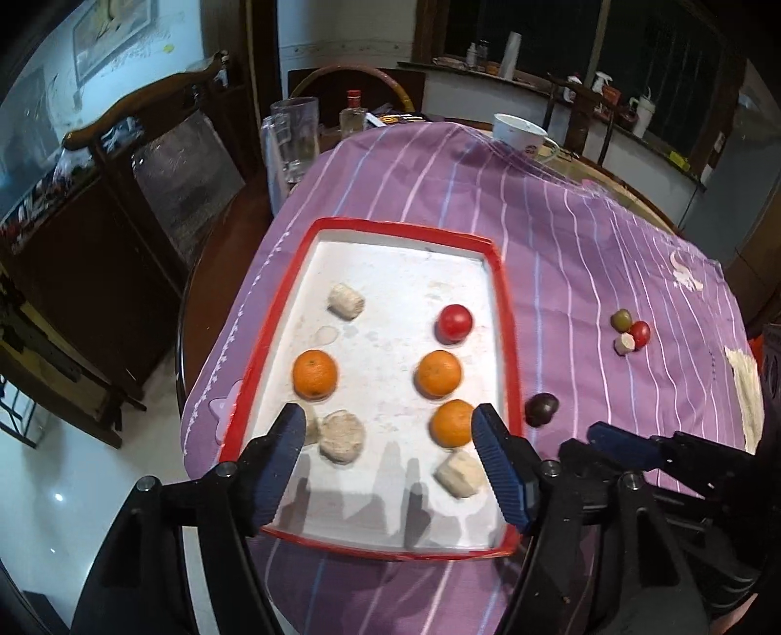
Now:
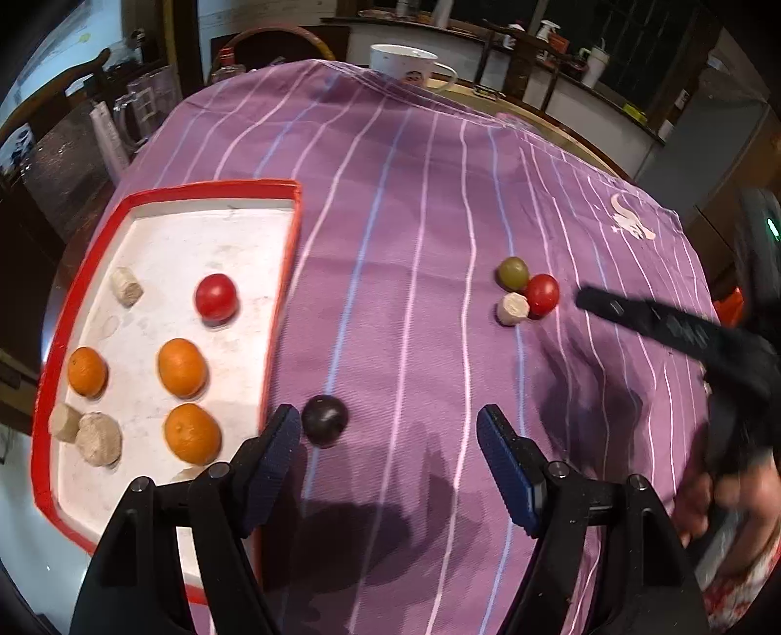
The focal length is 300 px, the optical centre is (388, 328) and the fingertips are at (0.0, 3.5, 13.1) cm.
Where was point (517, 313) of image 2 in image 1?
[630, 347]
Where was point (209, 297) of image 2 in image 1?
[456, 322]
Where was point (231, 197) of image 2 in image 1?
[431, 242]
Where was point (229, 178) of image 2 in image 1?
[426, 224]
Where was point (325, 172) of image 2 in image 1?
[497, 233]
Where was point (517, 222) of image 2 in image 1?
[616, 281]
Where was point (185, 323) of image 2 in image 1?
[421, 340]
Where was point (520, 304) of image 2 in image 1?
[630, 340]
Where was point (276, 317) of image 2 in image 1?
[505, 342]
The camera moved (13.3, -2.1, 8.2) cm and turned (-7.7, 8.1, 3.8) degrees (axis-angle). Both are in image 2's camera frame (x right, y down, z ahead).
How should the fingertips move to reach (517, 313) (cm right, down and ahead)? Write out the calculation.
In image 1: (630, 347)
Lens distortion: too large to triangulate
Estimated depth ≈ 20.5 cm
Right of the camera ≈ 9.4 cm
Down from the camera ≈ -1.1 cm
Offset = (right, down, depth) − fingertips = (9.4, -1.1, 20.5) − (0.0, 3.5, 13.1) = (9.4, -4.6, 7.4) cm
Would closing now pinch that exact spot? no
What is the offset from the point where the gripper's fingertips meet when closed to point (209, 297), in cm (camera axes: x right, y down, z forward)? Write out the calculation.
In image 1: (456, 322)
Lens distortion: too large to triangulate
Estimated depth ≈ 16.1 cm
Right of the camera ≈ -11.1 cm
Down from the camera ≈ -1.9 cm
Offset = (right, down, depth) − fingertips = (-11.1, -1.9, 16.1) − (0.0, 3.5, 13.1) = (-11.1, -5.4, 3.0) cm
Would closing now pinch that exact spot? no
